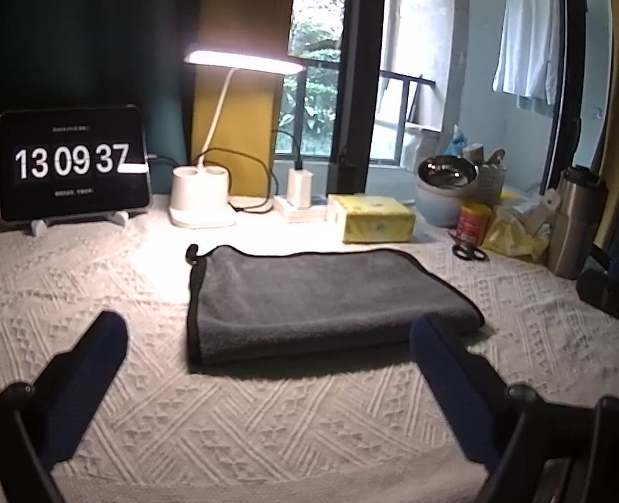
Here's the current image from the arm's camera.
estimated depth of the tablet clock seen at (x=71, y=164) - 45 cm
d_depth(the lit desk lamp seen at (x=204, y=194), the white textured tablecloth seen at (x=257, y=427)) - 32 cm
the grey towel seen at (x=317, y=301) depth from viewpoint - 38 cm
the point at (x=438, y=255) range from camera - 54 cm
greater camera distance (the point at (x=56, y=382), the point at (x=547, y=207)) - the point at (x=547, y=207)
the yellow tissue pack seen at (x=373, y=219) / the tablet clock seen at (x=71, y=164) distance - 47 cm
